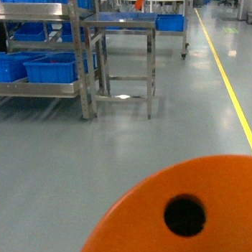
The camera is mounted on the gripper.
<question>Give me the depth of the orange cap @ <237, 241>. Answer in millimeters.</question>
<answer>65 mm</answer>
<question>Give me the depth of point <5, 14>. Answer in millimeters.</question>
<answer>2059 mm</answer>
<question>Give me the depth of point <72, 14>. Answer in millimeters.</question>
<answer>2134 mm</answer>
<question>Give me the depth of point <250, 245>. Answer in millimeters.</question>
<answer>64 mm</answer>
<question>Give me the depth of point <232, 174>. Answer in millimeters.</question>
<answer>77 mm</answer>
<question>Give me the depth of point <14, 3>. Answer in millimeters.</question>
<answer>2024 mm</answer>
